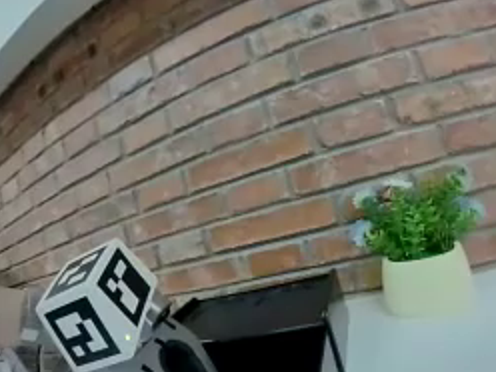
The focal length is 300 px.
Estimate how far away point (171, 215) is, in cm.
57.5
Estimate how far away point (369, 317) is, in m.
0.451
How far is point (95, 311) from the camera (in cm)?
19.6
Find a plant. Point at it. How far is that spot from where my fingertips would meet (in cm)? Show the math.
Where the fingertips would meet: pixel (265, 367), depth ≈ 10.7 cm
Plant: pixel (411, 219), depth ≈ 38.4 cm
Forward = object depth - fingertip depth = 38.4 - 10.7 = 27.7 cm
Right of the fingertips ≈ 17.5 cm
Down from the fingertips ≈ -6.3 cm
Distance = sqrt(forward^2 + right^2 + down^2) = sqrt(27.7^2 + 17.5^2 + (-6.3)^2) = 33.4 cm
